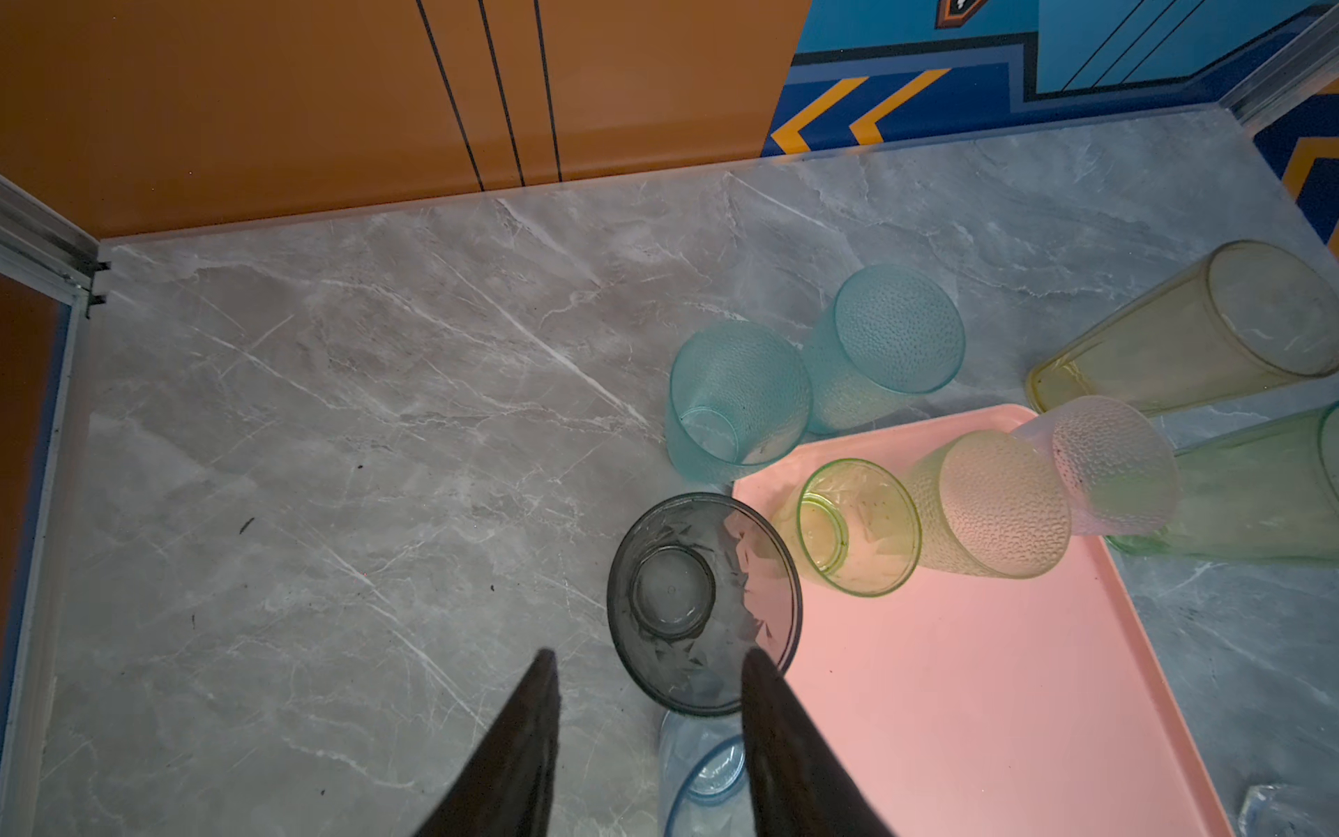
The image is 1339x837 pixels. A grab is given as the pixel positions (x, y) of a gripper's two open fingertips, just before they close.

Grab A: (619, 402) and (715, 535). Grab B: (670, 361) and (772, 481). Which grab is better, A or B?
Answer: B

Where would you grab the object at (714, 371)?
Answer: [[667, 366], [792, 458]]

